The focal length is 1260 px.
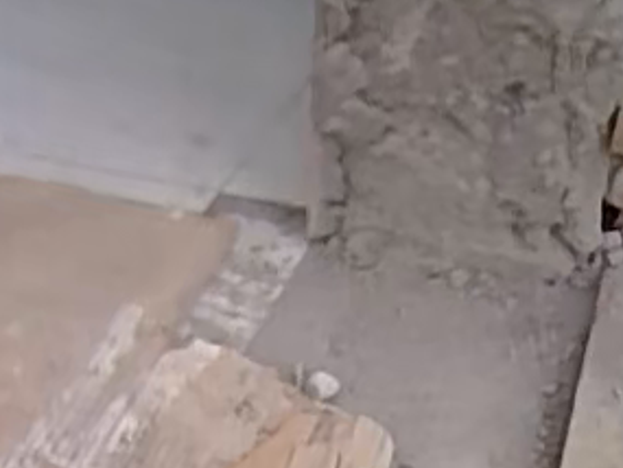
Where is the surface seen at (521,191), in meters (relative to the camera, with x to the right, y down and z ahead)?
(0.171, -0.035, 1.023)

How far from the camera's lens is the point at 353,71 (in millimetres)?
1015

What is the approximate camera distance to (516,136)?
38.86 inches

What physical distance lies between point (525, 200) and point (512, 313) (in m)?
0.095

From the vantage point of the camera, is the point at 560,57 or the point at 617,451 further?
the point at 560,57

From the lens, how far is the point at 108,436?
0.868 m

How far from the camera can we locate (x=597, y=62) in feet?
3.098

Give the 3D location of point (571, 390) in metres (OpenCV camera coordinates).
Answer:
(0.196, 0.117, 0.934)

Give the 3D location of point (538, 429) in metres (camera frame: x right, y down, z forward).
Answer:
(0.166, 0.143, 0.906)

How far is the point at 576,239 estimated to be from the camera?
1.053 meters

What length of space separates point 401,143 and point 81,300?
0.934ft

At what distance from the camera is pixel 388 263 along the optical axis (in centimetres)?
108.1

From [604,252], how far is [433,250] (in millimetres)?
143

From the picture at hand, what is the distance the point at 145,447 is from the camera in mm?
863

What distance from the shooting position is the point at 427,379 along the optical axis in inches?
38.20

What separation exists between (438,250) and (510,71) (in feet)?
0.582

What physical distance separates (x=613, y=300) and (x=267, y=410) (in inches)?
11.91

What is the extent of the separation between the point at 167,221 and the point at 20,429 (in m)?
0.300

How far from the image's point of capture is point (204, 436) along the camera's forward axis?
871 millimetres
